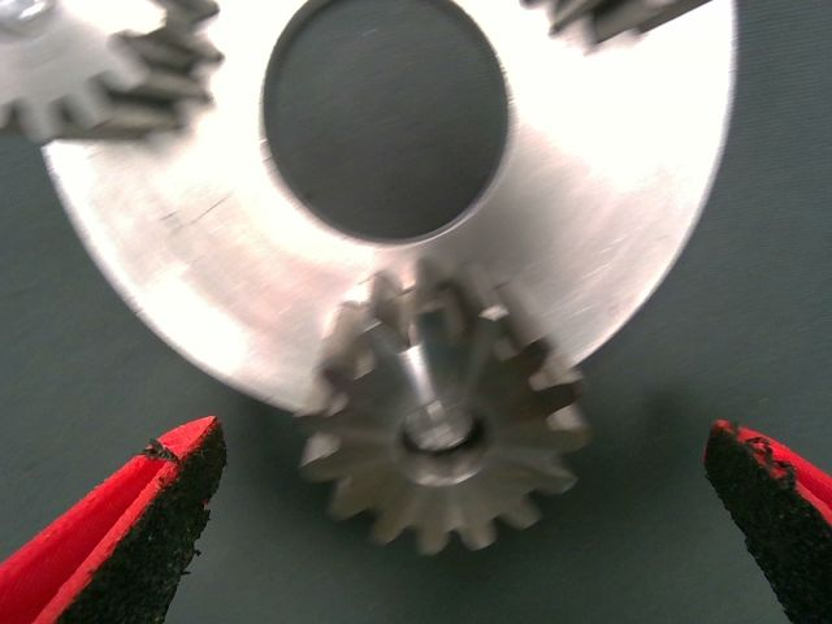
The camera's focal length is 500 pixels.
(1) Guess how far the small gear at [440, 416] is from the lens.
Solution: ~0.089 m
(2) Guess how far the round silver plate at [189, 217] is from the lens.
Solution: ~0.099 m
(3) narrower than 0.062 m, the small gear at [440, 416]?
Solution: Yes
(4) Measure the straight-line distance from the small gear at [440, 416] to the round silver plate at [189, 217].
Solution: ~0.063 m
